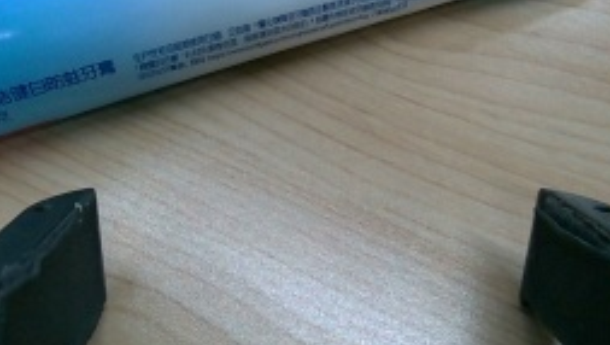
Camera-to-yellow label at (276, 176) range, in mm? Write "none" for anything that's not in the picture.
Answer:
none
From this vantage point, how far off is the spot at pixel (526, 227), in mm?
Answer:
113 millimeters.
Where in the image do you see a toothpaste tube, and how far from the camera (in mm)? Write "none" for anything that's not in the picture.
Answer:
(155, 1), 103 millimeters
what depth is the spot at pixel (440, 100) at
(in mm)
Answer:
129 millimeters.
